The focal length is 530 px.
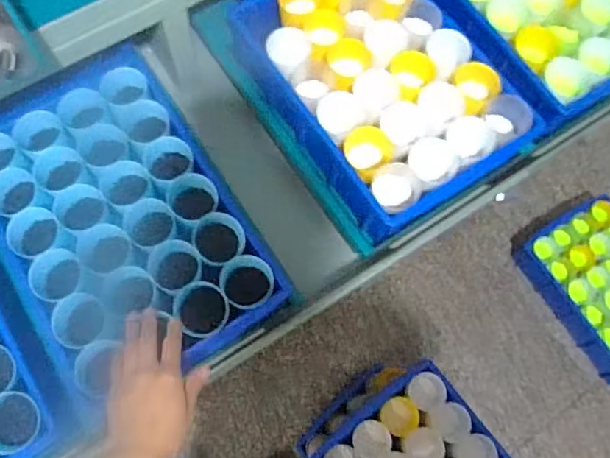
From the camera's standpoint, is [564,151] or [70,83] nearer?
[70,83]

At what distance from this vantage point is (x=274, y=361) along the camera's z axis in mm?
1291

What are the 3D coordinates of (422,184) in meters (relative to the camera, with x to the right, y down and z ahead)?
(0.154, -0.059, 0.712)

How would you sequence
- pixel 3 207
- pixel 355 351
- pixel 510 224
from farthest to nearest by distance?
pixel 510 224 → pixel 355 351 → pixel 3 207

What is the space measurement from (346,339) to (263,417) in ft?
0.878

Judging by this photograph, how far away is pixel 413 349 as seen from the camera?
1302mm

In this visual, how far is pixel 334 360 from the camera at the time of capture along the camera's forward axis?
51.01 inches

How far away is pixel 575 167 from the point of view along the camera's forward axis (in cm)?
151.6

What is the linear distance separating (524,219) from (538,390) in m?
0.433

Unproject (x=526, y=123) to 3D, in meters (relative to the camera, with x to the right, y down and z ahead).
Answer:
(0.303, -0.145, 0.754)

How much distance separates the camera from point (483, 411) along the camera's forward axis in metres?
1.293

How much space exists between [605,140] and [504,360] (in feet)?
2.183

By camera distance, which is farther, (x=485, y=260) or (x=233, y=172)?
(x=485, y=260)

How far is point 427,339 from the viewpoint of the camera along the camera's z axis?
131.2cm

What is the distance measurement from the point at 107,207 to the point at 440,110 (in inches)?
18.54

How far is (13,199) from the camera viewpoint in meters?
0.660

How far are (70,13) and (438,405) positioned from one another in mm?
823

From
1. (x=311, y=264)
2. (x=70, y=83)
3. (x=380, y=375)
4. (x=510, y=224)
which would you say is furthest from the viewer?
(x=510, y=224)

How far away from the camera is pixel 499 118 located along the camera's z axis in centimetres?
76.9

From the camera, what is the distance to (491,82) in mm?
765

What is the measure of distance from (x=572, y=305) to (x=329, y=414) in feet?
2.114

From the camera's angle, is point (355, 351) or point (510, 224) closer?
point (355, 351)

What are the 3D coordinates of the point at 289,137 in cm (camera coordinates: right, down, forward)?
(-2.5, -14.0, 81.1)
